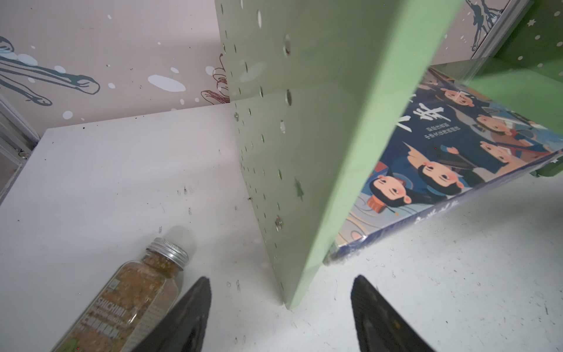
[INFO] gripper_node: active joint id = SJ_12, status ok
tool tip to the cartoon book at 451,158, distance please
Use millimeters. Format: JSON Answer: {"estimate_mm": 147}
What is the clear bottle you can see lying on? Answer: A white surface
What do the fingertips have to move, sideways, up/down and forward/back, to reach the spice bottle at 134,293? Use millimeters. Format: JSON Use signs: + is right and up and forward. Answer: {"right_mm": -124, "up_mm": -75, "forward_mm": 48}
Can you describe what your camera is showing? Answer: A pale green perforated panel stands over a white surface, with a clear bottle of brown contents lying to its left and a dark-blue item with cartoon people on its cover to its right, while two dark gripper fingertips show at the bottom.
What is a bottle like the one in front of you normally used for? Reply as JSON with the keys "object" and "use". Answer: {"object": "bottle", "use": "storing and pouring its contents"}
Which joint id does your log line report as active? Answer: SJ_12
